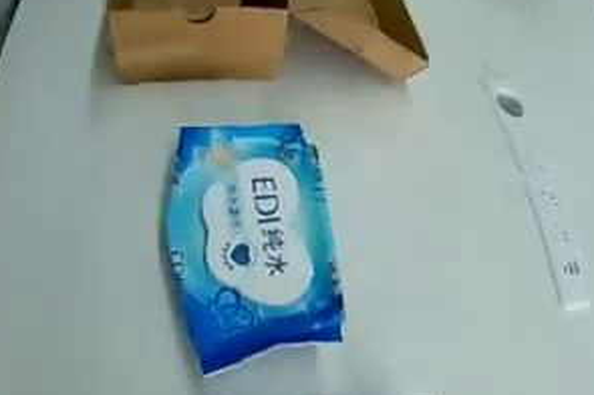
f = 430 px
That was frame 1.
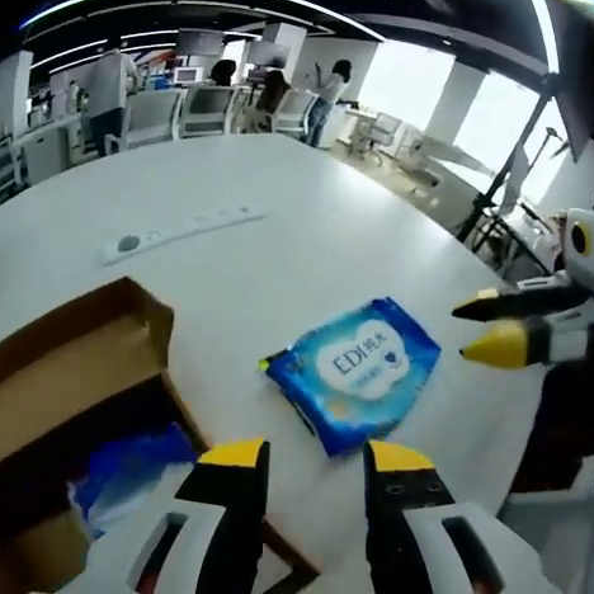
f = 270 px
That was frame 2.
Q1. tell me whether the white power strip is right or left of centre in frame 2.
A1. left

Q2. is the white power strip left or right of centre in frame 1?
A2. right

